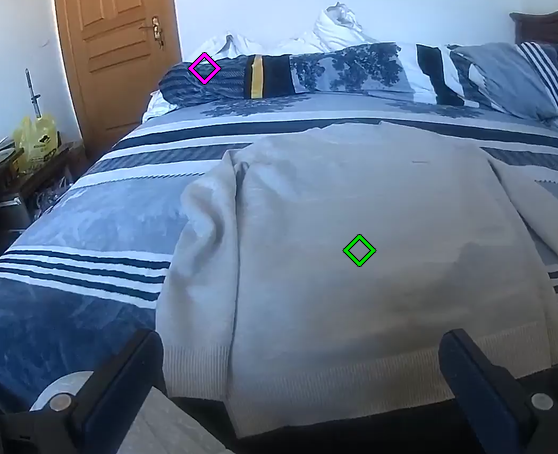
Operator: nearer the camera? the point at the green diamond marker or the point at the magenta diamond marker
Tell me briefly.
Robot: The point at the green diamond marker is nearer the lens.
